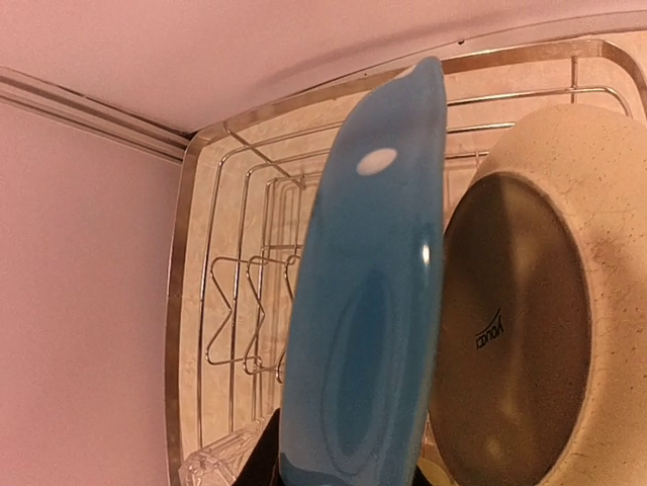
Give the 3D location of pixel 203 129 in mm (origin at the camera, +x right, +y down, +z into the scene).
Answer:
(-172, -163, 472)

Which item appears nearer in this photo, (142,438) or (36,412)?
(36,412)

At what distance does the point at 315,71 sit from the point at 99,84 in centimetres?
25.6

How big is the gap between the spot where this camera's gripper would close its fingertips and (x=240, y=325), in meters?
0.283

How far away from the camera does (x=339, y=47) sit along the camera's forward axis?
313mm

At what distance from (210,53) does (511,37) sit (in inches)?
11.25

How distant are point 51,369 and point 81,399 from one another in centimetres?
5.3

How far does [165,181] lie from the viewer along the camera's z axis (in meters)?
0.472

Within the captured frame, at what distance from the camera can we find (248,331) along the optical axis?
13.88 inches

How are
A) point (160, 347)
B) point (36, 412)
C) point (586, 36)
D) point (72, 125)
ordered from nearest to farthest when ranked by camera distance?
point (586, 36), point (36, 412), point (72, 125), point (160, 347)

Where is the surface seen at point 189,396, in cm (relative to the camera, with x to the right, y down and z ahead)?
(-16.7, 18.8, 39.3)

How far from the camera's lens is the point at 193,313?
40.7 centimetres

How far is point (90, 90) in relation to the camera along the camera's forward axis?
1.123ft

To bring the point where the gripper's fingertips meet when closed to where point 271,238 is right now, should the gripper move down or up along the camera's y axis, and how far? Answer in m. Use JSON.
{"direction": "up", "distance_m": 0.056}

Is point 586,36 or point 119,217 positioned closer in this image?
point 586,36

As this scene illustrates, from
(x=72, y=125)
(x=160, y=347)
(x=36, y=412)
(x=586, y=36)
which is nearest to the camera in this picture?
(x=586, y=36)

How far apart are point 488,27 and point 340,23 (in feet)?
0.447

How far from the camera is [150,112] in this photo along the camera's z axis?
0.415 metres

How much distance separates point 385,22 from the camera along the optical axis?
0.903ft

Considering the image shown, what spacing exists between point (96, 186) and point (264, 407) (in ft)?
1.075

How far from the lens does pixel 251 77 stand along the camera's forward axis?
36.0cm

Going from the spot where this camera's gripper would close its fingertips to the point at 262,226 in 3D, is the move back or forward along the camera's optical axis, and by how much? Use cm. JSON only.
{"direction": "forward", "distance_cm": 26.9}

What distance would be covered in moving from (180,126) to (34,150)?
21.1 centimetres

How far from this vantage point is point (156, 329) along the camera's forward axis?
429 millimetres

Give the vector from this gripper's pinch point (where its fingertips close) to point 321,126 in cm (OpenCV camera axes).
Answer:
(-0.4, -16.7, 24.8)

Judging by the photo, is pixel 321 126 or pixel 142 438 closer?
pixel 321 126

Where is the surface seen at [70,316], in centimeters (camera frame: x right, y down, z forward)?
(-29.0, 8.3, 33.1)
